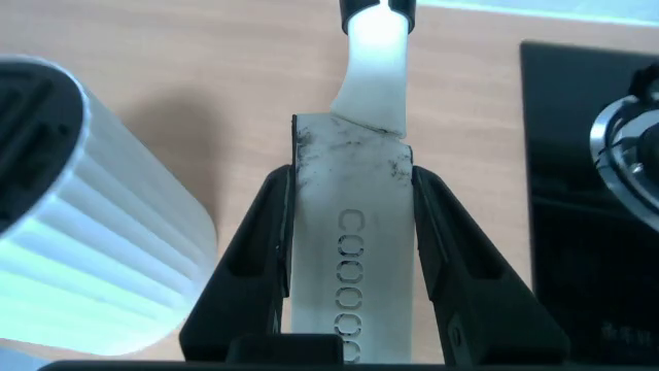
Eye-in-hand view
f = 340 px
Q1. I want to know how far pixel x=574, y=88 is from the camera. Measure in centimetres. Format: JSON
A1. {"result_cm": 45.0}

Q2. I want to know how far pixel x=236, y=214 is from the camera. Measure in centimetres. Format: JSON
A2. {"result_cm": 40.2}

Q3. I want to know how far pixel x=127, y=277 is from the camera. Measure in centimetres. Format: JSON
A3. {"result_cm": 23.0}

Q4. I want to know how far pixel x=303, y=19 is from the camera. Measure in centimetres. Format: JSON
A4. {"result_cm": 54.4}

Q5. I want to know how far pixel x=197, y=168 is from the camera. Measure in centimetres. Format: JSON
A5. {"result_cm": 43.3}

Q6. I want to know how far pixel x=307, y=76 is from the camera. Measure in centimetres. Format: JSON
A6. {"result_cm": 49.3}

